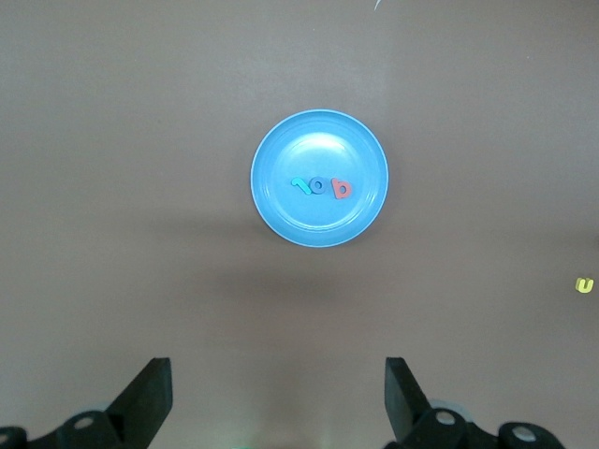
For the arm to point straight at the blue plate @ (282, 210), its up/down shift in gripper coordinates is 5.5 centimetres up.
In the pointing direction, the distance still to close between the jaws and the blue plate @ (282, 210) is 38.4 centimetres.
